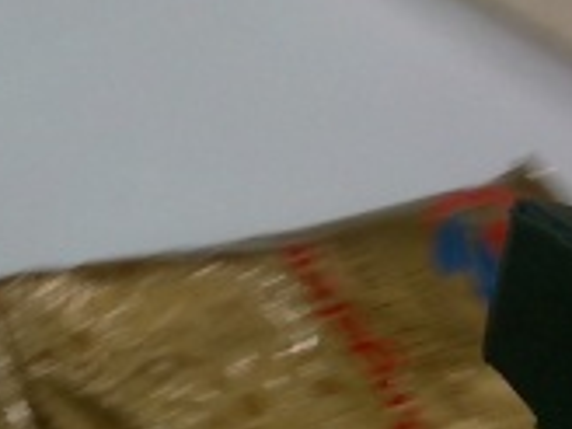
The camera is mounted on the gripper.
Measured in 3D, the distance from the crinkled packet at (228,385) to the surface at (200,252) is 4 cm.
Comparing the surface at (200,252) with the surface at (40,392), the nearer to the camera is the surface at (40,392).
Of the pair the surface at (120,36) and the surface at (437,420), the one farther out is the surface at (120,36).
